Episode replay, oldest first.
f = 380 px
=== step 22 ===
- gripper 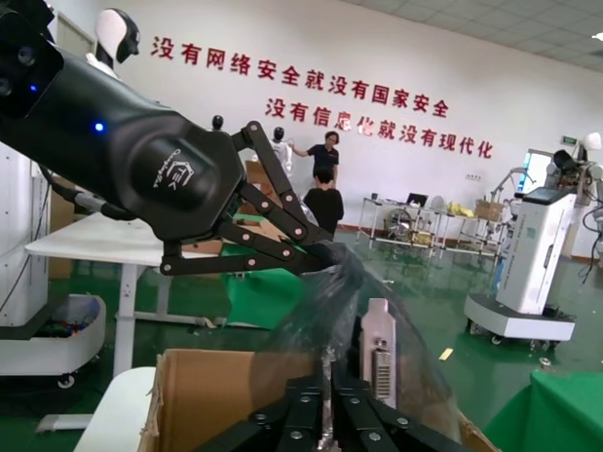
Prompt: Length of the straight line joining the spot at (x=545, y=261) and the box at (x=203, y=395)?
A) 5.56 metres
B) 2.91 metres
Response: B)

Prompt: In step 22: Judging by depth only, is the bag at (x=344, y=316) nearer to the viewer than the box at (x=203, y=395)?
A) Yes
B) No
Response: A)

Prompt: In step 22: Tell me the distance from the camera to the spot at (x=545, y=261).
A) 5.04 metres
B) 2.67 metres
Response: B)

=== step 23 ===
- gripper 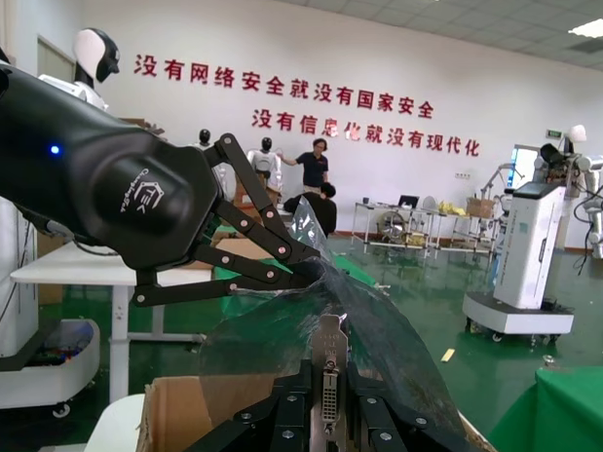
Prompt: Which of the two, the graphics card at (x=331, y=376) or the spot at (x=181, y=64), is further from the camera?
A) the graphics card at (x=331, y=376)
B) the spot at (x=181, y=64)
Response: B)

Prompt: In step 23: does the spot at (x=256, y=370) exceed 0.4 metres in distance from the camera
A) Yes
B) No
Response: B)

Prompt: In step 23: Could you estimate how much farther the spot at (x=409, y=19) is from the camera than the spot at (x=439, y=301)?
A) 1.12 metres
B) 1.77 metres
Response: B)

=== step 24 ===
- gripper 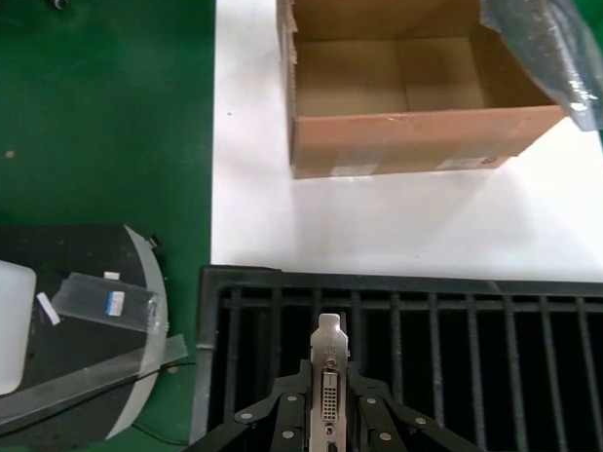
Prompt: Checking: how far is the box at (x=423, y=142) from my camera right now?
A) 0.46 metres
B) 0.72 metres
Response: A)

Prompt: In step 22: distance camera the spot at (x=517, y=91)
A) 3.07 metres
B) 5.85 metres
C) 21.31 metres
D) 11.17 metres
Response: B)

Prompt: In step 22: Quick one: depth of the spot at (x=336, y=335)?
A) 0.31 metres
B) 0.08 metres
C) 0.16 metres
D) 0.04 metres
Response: C)

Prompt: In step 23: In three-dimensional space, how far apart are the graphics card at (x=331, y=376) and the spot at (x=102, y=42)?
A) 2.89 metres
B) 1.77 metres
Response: B)

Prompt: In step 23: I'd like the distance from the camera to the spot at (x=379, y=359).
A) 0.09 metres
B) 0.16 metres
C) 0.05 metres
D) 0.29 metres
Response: B)

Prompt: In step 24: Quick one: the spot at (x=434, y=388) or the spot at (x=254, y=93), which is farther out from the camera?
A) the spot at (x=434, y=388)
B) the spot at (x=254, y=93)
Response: B)

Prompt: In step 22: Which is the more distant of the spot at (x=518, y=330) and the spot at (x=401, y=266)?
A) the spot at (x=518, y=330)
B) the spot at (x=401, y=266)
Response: B)

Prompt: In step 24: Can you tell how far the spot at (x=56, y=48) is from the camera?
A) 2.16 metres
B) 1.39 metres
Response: B)

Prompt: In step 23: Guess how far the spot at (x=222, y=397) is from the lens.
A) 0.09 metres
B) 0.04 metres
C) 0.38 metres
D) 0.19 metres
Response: D)

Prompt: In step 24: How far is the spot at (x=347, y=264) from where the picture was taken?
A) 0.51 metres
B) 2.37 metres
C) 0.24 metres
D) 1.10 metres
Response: A)

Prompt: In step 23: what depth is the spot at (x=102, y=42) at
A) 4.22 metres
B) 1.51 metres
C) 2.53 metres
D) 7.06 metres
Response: B)

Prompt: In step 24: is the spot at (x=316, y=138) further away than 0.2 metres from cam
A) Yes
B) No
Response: A)

